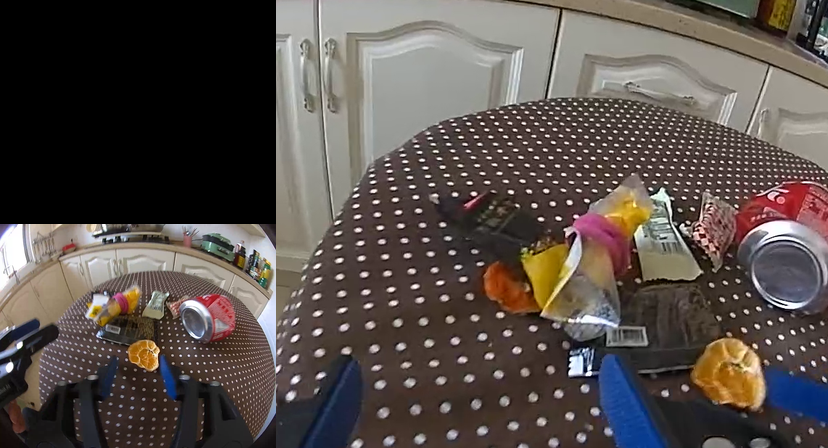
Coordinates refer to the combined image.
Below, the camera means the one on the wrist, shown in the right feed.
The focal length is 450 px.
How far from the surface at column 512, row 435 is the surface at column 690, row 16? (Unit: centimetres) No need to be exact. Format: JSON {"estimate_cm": 74}
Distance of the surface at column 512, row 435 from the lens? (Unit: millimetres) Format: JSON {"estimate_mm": 153}
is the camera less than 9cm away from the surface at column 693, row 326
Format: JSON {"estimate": false}
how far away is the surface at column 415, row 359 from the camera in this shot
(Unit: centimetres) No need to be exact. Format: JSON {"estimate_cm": 17}
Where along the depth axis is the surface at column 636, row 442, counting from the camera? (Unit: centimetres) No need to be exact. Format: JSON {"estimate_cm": 9}
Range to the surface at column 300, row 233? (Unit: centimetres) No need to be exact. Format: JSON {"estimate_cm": 89}
